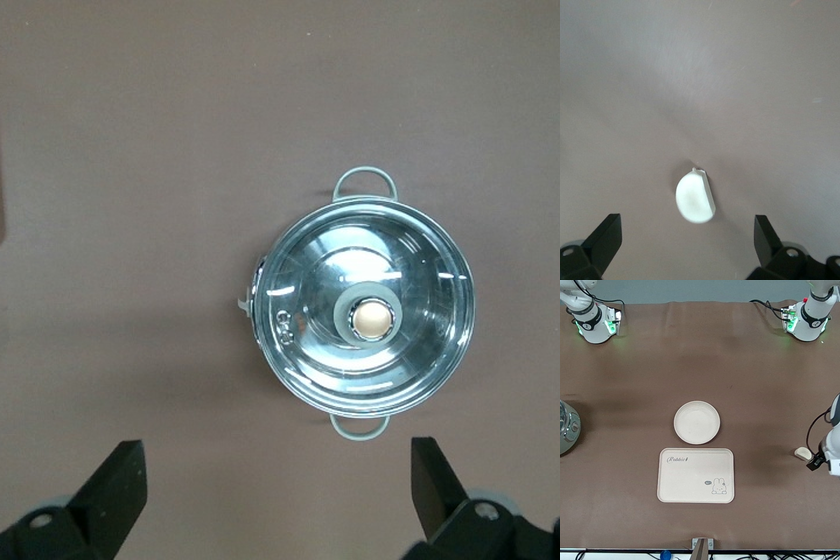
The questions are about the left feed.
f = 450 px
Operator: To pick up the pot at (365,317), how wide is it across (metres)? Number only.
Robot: 0.24
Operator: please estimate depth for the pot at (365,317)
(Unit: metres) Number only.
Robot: 0.44
